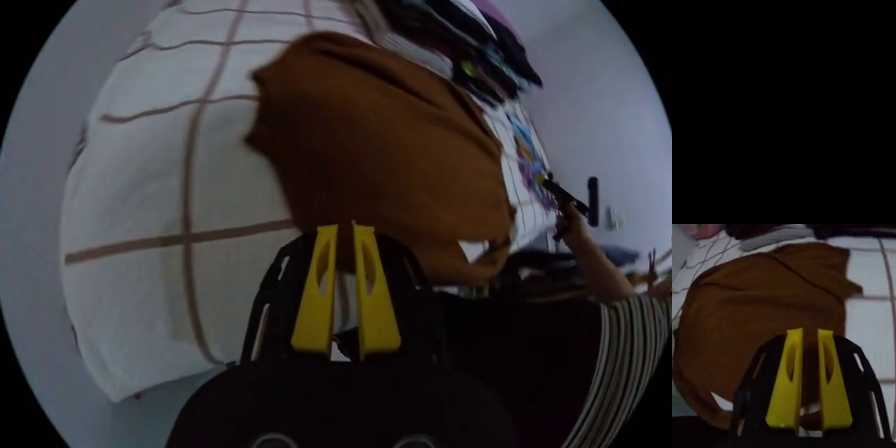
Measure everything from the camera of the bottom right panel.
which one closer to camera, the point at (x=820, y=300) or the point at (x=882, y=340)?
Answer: The point at (x=882, y=340).
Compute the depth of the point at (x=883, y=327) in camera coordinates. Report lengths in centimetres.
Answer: Around 27.2 centimeters.
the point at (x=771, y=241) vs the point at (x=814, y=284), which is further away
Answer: The point at (x=771, y=241).
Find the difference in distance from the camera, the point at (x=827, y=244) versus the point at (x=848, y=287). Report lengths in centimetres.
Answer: Around 9.6 centimeters.
